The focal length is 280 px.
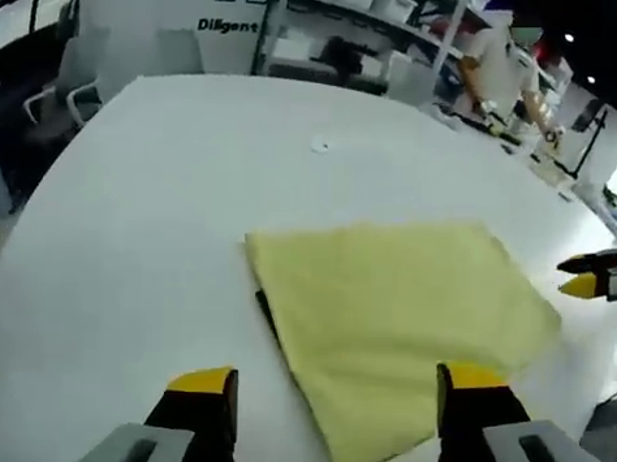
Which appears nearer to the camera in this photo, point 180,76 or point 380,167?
point 380,167

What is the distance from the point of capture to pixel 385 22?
1738 mm

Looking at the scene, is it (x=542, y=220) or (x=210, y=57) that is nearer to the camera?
(x=542, y=220)

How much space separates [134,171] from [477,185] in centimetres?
66.8

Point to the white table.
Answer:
[121,233]

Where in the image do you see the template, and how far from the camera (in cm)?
(264, 315), 21.1 cm

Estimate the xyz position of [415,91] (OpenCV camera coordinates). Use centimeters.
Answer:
(90.9, -124.5, 207.9)

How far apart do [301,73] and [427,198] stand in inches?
72.79

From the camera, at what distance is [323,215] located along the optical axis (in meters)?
0.325

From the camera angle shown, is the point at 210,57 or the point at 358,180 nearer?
the point at 358,180

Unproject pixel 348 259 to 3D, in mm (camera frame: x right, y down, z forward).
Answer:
(40, 29, 274)

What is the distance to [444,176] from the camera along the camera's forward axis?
20.58 inches

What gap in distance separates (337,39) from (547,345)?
282.9cm

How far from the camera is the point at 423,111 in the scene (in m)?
1.089

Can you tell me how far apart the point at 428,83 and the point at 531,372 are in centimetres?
256.9

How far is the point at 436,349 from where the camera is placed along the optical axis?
0.687 feet

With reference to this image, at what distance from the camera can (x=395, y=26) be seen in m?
1.815

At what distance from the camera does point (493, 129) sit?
1180 mm

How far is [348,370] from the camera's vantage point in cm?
18.5

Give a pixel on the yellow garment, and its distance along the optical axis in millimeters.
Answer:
[389,318], 228 millimeters
